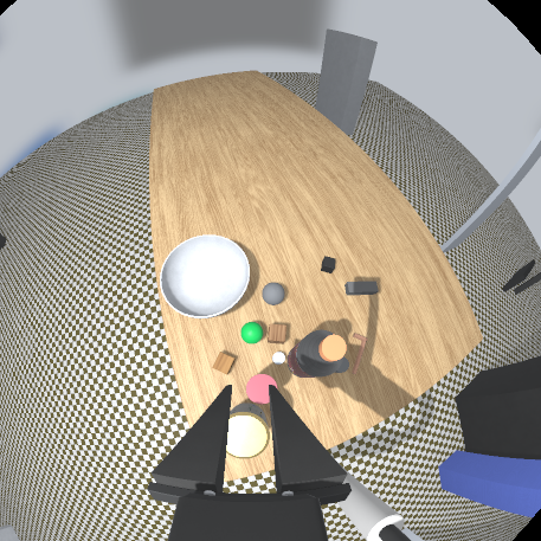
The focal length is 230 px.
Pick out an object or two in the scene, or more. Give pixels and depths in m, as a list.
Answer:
- can (246, 431): 0.229 m
- bottle (313, 355): 0.263 m
- block (224, 362): 0.363 m
- cap (278, 358): 0.379 m
- ball (251, 333): 0.369 m
- cylinder (259, 388): 0.290 m

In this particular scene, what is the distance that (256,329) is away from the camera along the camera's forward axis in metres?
0.374

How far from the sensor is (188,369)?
0.367 metres

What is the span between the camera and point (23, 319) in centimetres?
96.4

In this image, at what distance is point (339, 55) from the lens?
1404 millimetres

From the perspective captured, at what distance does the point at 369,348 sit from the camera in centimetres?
40.5

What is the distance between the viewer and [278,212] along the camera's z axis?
0.543 metres

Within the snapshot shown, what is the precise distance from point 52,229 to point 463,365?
11.132ft

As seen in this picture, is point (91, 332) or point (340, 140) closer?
point (340, 140)

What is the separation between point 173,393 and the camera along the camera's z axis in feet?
3.039

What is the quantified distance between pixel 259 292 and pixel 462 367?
1.541 m

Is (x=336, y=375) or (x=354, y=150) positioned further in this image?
(x=354, y=150)

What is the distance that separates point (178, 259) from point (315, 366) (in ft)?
1.084

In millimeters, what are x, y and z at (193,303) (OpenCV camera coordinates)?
(-148, 63, 418)

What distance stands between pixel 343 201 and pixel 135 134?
2.651 metres

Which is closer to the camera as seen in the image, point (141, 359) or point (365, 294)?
point (365, 294)

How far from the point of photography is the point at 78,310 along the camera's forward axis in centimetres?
106.2

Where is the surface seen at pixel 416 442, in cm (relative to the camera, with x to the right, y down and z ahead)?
(84.8, 93.6, 84.0)
